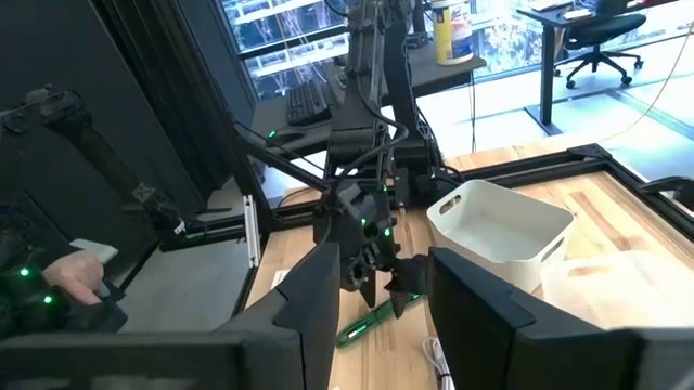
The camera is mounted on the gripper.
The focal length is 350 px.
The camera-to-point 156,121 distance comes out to 2.5 m.
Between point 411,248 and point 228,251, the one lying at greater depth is point 228,251.
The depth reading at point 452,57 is 1.1 m.
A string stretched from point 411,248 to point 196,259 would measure 2.1 m.
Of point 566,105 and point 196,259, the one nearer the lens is point 196,259.
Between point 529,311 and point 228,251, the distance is 2.5 m.
